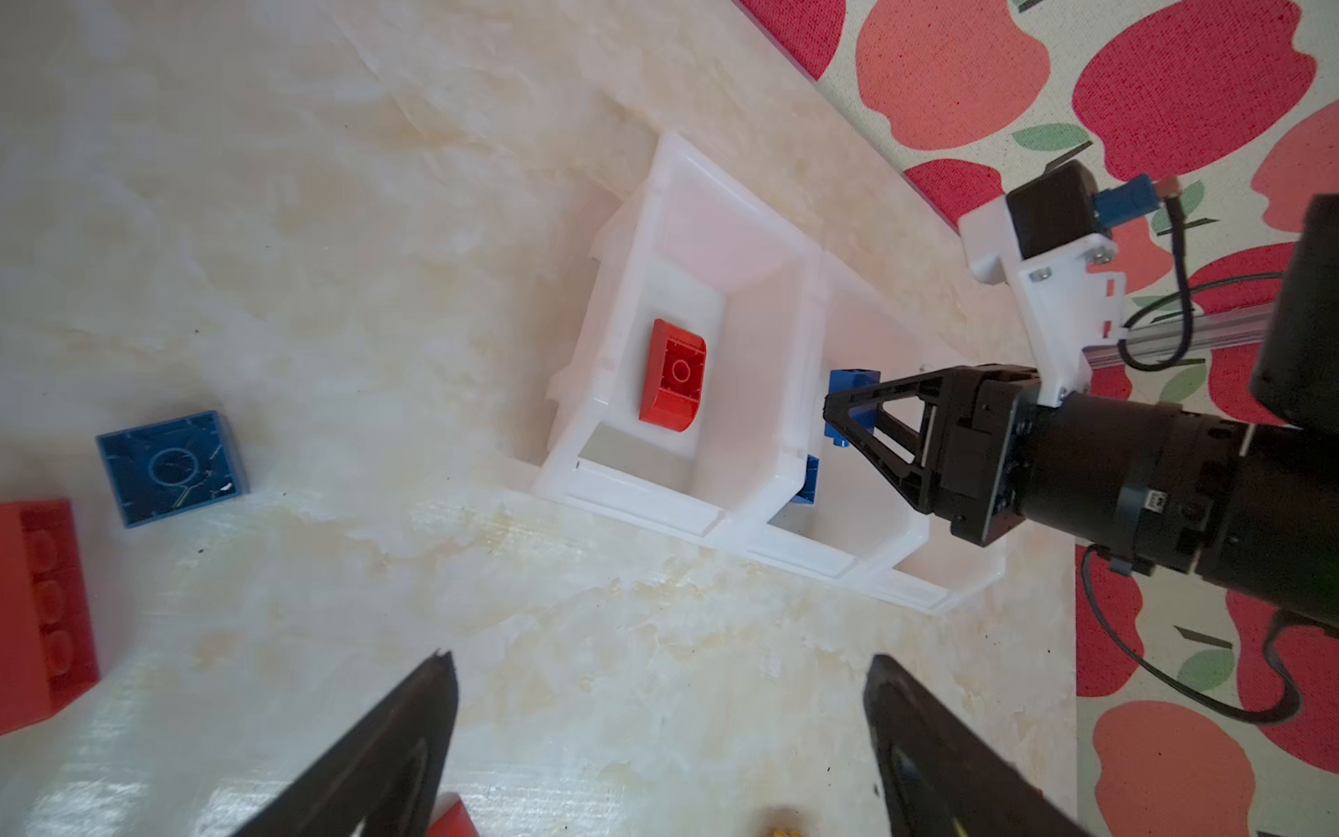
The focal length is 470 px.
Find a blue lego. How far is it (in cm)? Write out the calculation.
Position in the image: (174, 466)
Edges: (160, 424), (185, 511)
Apparent size = √((185 - 160)² + (511 - 424)²) = 91 px
Real size ≈ 3.1 cm
Depth = focal length · real size / apparent size = 470 · 3.1 / 91 = 16.0 cm
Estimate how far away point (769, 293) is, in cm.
30.5
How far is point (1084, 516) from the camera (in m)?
0.19
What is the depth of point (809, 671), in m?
0.35
